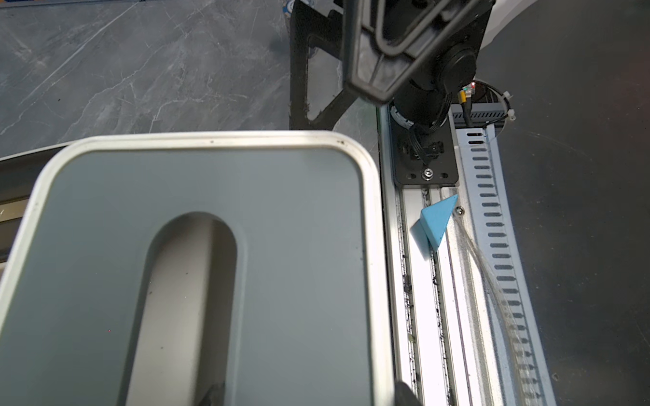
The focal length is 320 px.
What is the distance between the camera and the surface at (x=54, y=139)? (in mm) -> 425
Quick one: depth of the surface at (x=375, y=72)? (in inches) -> 4.0
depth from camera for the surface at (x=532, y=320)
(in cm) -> 31.6
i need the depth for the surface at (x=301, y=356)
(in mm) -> 90
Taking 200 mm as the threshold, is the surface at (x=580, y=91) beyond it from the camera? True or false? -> True.
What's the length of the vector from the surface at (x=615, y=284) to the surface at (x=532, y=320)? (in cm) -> 9.1
